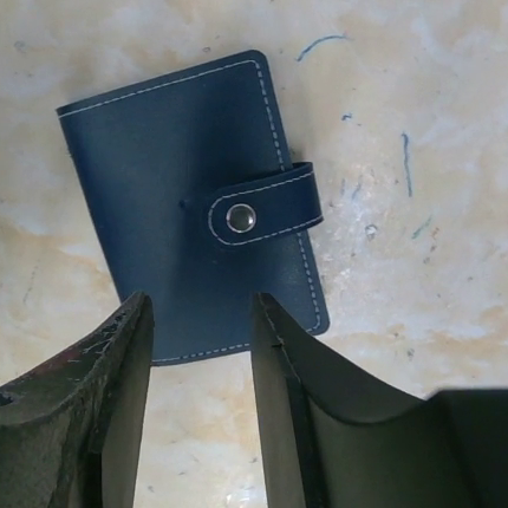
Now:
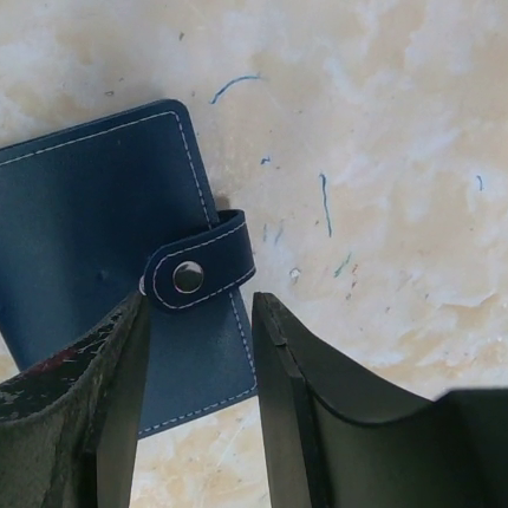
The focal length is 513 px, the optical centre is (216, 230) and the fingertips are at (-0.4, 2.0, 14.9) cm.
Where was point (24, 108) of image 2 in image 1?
[135, 60]
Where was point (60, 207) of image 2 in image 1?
[154, 142]
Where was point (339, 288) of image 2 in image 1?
[417, 251]
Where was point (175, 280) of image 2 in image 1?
[229, 220]
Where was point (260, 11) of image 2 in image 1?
out of view
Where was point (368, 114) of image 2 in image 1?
[457, 75]
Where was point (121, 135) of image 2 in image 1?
[206, 80]
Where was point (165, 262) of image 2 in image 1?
[221, 203]
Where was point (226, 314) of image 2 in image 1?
[293, 256]
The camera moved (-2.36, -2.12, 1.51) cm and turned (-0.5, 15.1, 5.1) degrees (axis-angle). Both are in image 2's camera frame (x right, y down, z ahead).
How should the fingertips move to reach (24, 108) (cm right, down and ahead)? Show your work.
Match in image 1: (135, 60)
Lens distortion: small
Without the rotation = (135, 60) rotated by (0.5, -15.1, -5.1) degrees = (-31, 55)
Parallax in x = -31 − 24 = -55 px
Pixels from centre = -31 − 216 = -247 px
Depth = (focal length × move right − pixels from centre × move ahead) ÷ parallax = (513 × (-2.36) − (-247) × 1.51) ÷ (-55) = (-1210.68 − (-372.97)) ÷ (-55) = -837.71 ÷ (-55) = 15.2 cm
Right of the camera = (x − centre x) × depth ÷ focal length = (24 − 216) × 15.2 ÷ 513 = -5.7 cm
Down from the camera = (y − centre y) × depth ÷ focal length = (108 − 230) × 15.2 ÷ 513 = -3.6 cm
Offset = (right, down, depth) − fingertips = (-5.7, -3.6, 15.2) − (-0.4, 2.0, 14.9) = (-5.3, -5.6, 0.3) cm
Would closing now pinch that exact spot? no
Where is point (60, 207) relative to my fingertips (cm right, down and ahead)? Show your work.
Match in image 1: (154, 142)
Lens distortion: small
Without the rotation = (154, 142) rotated by (0.5, -15.1, -5.1) degrees = (0, 143)
Parallax in y = 143 − 207 = -64 px
Pixels from centre = 143 − 230 = -87 px
Depth = (focal length × move down − pixels from centre × move ahead) ÷ parallax = (513 × (-2.12) − (-87) × 1.51) ÷ (-64) = (-1087.56 − (-131.37)) ÷ (-64) = -956.19 ÷ (-64) = 14.9 cm
Right of the camera = (x − centre x) × depth ÷ focal length = (60 − 216) × 14.9 ÷ 513 = -4.5 cm
Down from the camera = (y − centre y) × depth ÷ focal length = (207 − 230) × 14.9 ÷ 513 = -0.7 cm
Offset = (right, down, depth) − fingertips = (-4.5, -0.7, 14.9) − (-0.4, 2.0, 14.9) = (-4.1, -2.7, 0.0) cm
Would closing now pinch that exact spot? no
